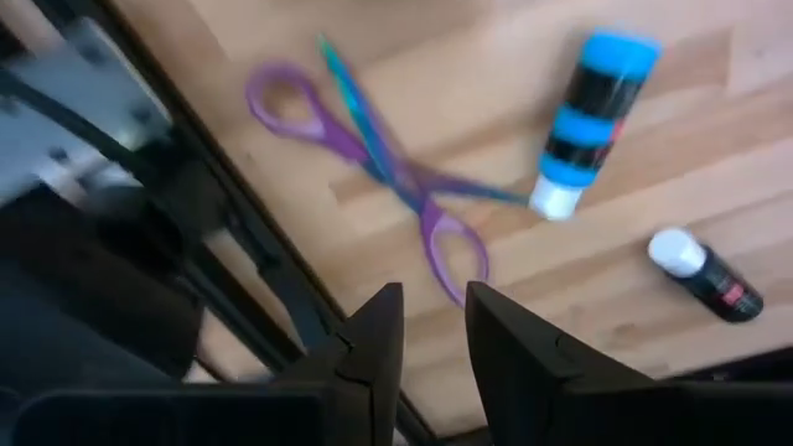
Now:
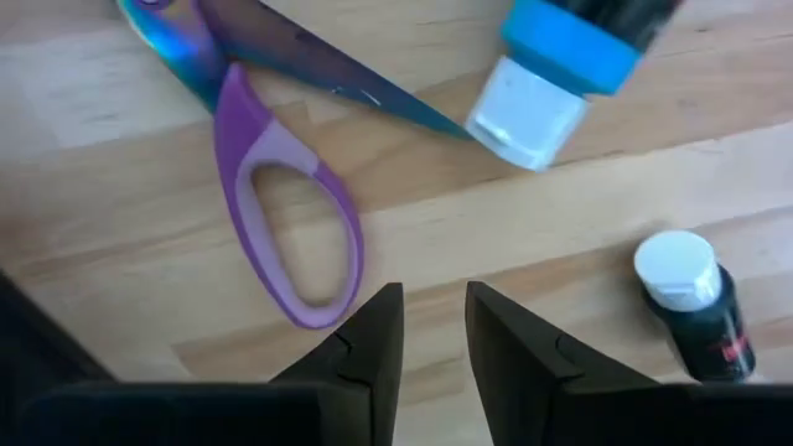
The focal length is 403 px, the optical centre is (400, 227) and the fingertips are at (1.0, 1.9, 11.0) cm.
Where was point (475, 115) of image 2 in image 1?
[531, 198]
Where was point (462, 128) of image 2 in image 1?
[528, 199]
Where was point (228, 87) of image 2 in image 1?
[427, 203]
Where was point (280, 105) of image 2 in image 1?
[447, 204]
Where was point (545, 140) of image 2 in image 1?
[565, 206]
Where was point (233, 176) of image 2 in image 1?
[428, 238]
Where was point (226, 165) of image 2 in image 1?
[425, 234]
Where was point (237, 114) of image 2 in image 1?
[430, 213]
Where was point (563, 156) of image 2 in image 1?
[588, 201]
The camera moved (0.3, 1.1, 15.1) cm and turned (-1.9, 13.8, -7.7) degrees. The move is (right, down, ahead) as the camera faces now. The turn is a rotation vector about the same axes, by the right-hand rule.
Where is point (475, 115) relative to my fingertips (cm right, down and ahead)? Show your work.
Match in image 1: (531, 198)
Lens distortion: small
With the camera's turn undone = (531, 198) rotated by (1.9, -13.8, 7.7) degrees = (433, 197)
Shift in y = 197 - 115 = 82 px
Pixels from centre = 197 - 227 = -30 px
Depth = (focal length * move down - pixels from centre * move ahead) / shift = (403 * 1.1 - (-30) * 15.1) / 82 = (443.3 - (-453)) / 82 = 896.3 / 82 = 10.9 cm
Right of the camera = (x - centre x) * depth / focal length = (475 - 400) * 10.9 / 403 = 2.0 cm
Down from the camera = (y - centre y) * depth / focal length = (115 - 227) * 10.9 / 403 = -3.0 cm
Offset = (right, down, depth) - fingertips = (2.0, -3.0, 10.9) - (1.0, 1.9, 11.0) = (1.0, -4.9, -0.1) cm
Between the fingers? no
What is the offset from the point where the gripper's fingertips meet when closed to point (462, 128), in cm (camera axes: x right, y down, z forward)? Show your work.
Match in image 1: (528, 199)
Lens distortion: small
With the camera's turn undone = (528, 199) rotated by (1.9, -13.8, 7.7) degrees = (431, 197)
Shift in y = 197 - 128 = 69 px
Pixels from centre = 197 - 227 = -30 px
Depth = (focal length * move down - pixels from centre * move ahead) / shift = (403 * 1.1 - (-30) * 15.1) / 69 = (443.3 - (-453)) / 69 = 896.3 / 69 = 13.0 cm
Right of the camera = (x - centre x) * depth / focal length = (462 - 400) * 13.0 / 403 = 2.0 cm
Down from the camera = (y - centre y) * depth / focal length = (128 - 227) * 13.0 / 403 = -3.2 cm
Offset = (right, down, depth) - fingertips = (2.0, -3.2, 13.0) - (1.0, 1.9, 11.0) = (1.0, -5.1, 2.0) cm
Between the fingers? no
